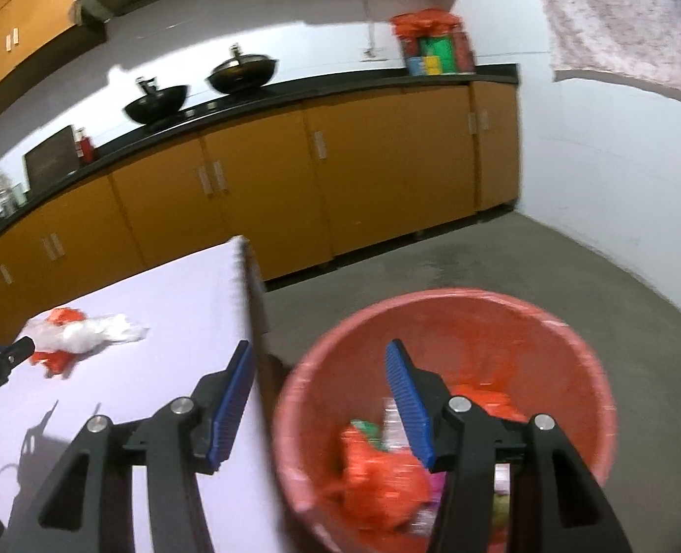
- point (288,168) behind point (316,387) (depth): 0.793 metres
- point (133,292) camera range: 0.422 metres
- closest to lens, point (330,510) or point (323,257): point (330,510)
